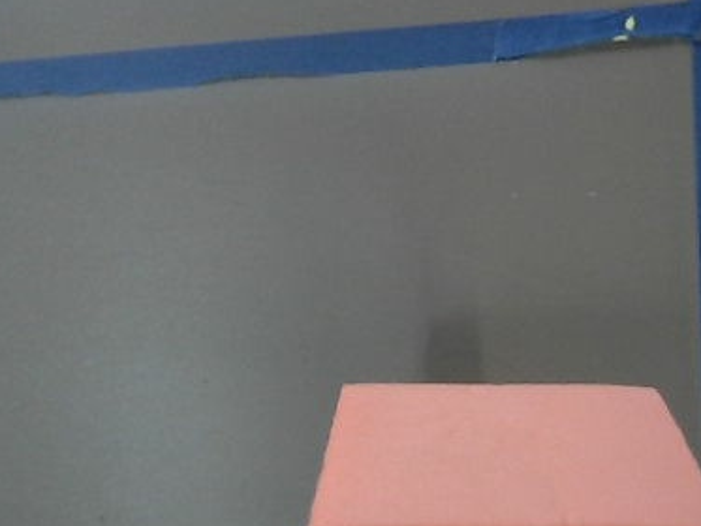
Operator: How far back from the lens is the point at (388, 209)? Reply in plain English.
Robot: Close to 21 cm.
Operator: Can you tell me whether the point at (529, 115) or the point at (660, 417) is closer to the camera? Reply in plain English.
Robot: The point at (660, 417).
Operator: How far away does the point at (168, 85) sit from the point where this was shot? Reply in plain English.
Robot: I'd say 22 cm.
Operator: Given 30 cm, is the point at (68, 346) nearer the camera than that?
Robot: yep
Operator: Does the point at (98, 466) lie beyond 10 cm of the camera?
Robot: yep
